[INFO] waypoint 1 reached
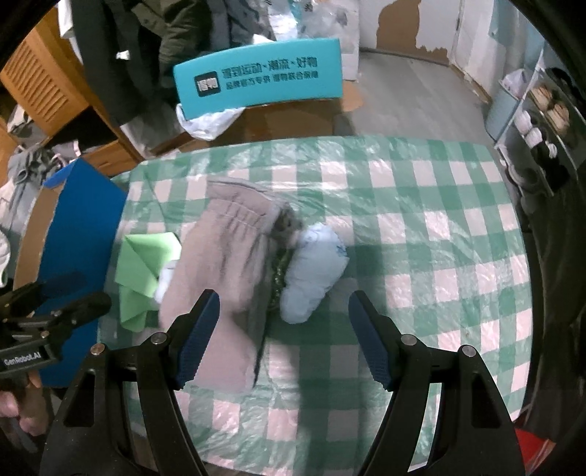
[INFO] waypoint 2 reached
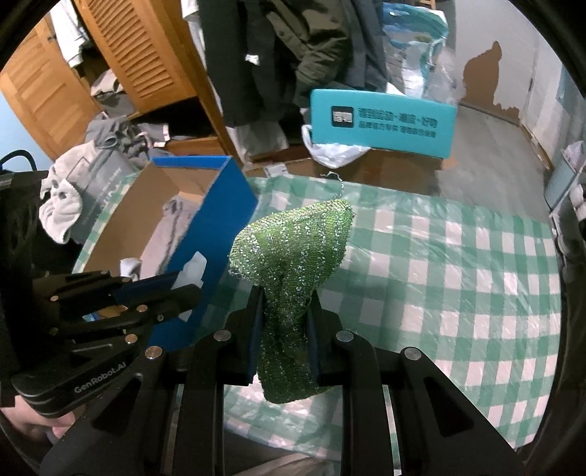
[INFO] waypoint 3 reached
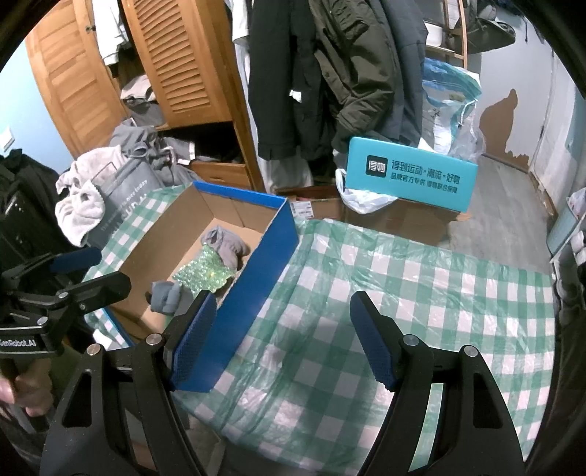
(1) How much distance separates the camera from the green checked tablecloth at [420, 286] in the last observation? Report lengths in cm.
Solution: Looks like 32.6 centimeters.
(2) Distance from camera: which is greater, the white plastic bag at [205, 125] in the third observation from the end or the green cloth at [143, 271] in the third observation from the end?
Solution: The more distant is the white plastic bag.
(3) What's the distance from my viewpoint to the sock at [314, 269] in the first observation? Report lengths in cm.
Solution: Its depth is about 19.8 centimeters.
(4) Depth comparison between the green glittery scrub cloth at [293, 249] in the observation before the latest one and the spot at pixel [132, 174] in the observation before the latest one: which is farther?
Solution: That's the spot at pixel [132, 174] in the observation before the latest one.
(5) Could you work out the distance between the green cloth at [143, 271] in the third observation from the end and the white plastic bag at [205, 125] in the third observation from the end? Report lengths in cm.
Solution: Just about 34.4 centimeters.
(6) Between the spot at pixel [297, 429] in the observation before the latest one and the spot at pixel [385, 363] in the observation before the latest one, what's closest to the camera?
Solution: The spot at pixel [385, 363] in the observation before the latest one is nearer the lens.
